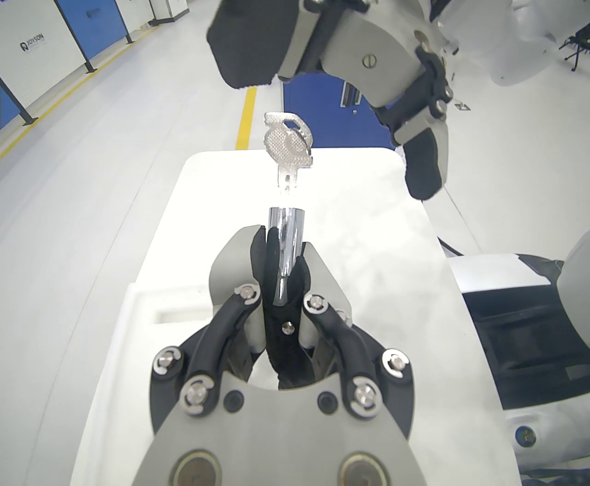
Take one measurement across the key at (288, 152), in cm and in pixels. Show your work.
Real size ≈ 4.2 cm
Endpoints: (288, 112), (288, 189)
Size in the image = 189 − 112 = 77 px
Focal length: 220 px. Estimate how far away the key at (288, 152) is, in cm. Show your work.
Distance from the camera = focal length × real size ÷ size in the image = 220 × 4.2 ÷ 77 = 12.0 cm
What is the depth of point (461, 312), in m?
0.357
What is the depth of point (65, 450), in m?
0.705
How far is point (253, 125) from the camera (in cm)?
184.3
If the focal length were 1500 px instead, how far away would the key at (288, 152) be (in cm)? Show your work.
Distance from the camera = focal length × real size ÷ size in the image = 1500 × 4.2 ÷ 77 = 81.8 cm
